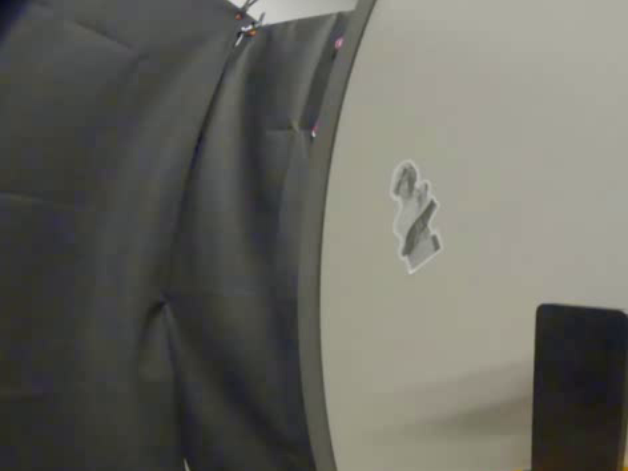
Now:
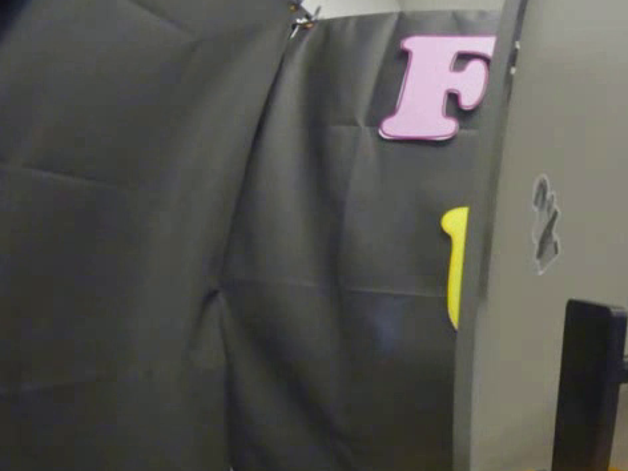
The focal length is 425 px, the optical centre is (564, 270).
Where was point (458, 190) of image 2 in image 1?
hidden
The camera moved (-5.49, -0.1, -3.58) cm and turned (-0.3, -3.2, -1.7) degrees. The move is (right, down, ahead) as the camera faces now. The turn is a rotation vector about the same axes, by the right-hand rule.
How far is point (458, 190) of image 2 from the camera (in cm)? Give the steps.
In image 1: hidden, so can't triangulate
Depth ≈ 62.5 cm
